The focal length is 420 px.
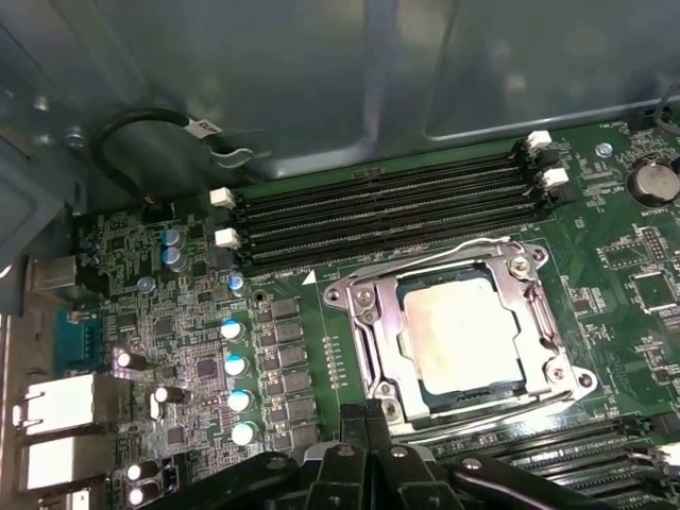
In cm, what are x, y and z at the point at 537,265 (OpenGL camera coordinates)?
(8.9, -0.3, -18.8)

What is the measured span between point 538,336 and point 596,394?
0.109 feet

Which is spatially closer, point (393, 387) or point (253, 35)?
point (253, 35)

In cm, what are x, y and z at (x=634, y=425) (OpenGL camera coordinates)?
(11.2, -6.2, -15.7)

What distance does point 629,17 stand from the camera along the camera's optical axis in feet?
0.510

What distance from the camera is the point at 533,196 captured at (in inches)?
7.59

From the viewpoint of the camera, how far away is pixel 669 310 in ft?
0.595

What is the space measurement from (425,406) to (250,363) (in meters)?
0.073

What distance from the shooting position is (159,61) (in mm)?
137

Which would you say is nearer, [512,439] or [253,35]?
[253,35]

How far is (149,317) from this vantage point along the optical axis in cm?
18.4

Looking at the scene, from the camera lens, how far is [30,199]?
13.7 cm

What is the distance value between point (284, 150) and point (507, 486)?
0.156 m

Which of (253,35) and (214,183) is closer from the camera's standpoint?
(253,35)

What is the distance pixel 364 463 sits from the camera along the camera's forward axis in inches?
4.08

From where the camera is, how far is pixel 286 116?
0.173 m

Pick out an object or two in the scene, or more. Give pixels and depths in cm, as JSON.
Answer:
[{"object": "cover", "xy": [455, 274], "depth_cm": 18.7}, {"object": "cpu", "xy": [463, 337], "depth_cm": 17.1}]

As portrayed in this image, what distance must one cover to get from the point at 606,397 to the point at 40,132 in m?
0.233
